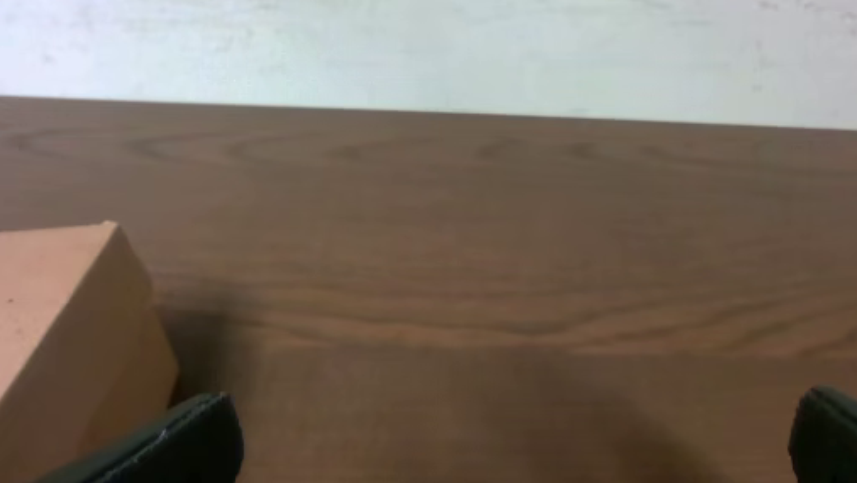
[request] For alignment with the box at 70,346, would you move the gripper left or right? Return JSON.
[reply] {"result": "left"}
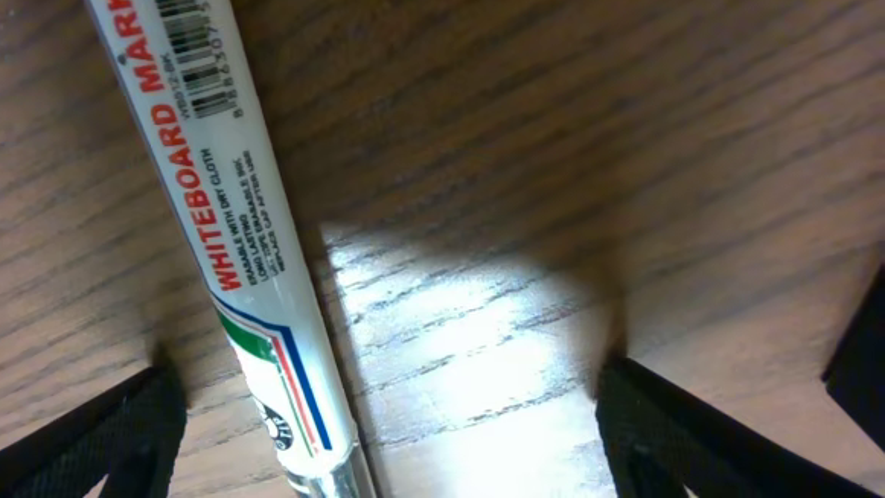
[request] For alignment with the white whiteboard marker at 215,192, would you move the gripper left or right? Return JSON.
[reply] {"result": "left"}
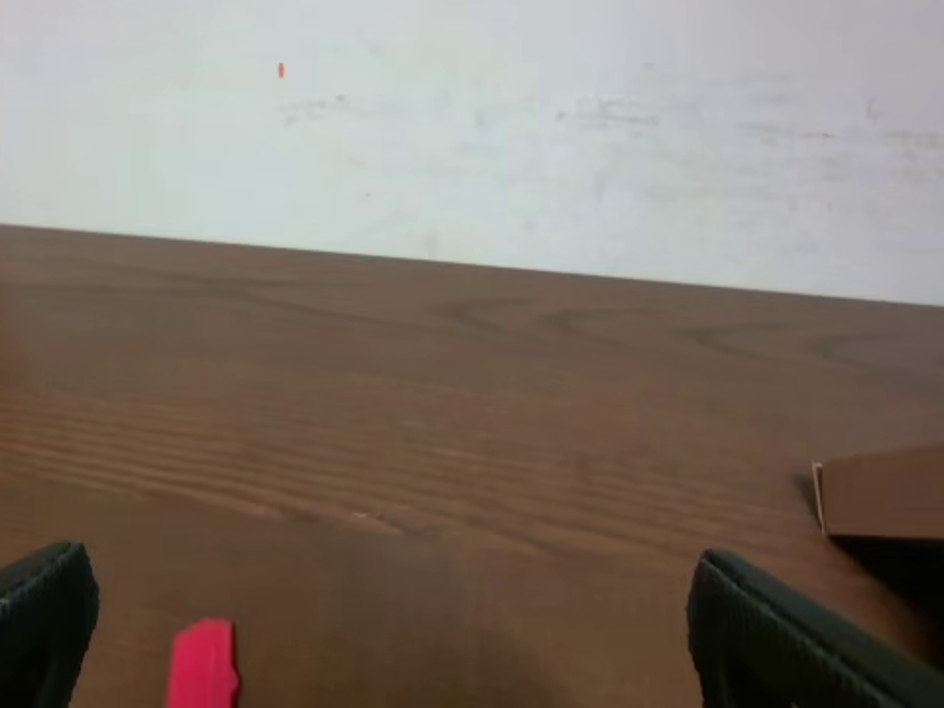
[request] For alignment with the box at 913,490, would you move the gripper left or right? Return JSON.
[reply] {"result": "right"}
